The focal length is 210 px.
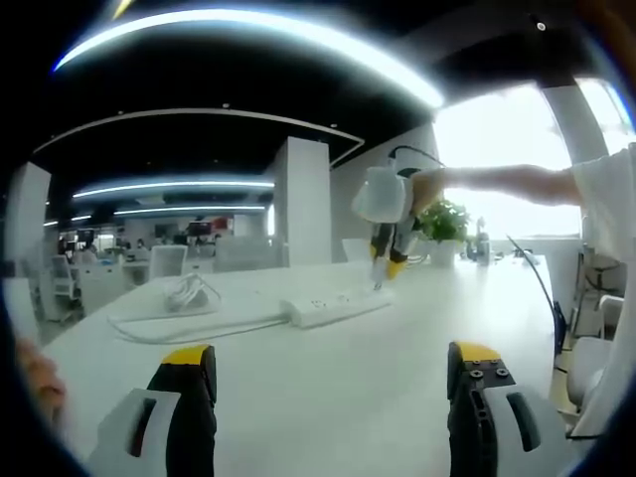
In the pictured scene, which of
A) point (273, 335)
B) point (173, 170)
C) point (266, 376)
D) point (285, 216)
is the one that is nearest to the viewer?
point (266, 376)

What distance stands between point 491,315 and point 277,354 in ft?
1.08

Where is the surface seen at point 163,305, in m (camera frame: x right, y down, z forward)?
(-0.373, 0.125, 0.361)

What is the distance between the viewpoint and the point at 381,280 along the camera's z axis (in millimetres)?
387

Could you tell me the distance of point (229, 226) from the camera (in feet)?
14.79

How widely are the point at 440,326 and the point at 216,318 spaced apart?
0.37 metres

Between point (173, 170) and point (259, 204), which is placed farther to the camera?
point (259, 204)

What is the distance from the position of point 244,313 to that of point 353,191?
3.60 meters

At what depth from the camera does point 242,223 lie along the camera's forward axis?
463.2cm

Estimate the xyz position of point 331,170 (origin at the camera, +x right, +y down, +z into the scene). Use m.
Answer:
(0.098, -1.714, 4.268)

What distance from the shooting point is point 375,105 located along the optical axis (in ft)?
7.23

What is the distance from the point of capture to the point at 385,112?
234.1 cm

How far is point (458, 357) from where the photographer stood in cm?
8.4

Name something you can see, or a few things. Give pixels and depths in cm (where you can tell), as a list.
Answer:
- coiled white cable (190,294)
- strip (338,305): 33.1 cm

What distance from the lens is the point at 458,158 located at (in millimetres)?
1906

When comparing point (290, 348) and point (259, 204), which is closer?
point (290, 348)

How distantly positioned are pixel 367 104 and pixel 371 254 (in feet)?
8.66

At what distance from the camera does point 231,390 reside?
0.14 metres
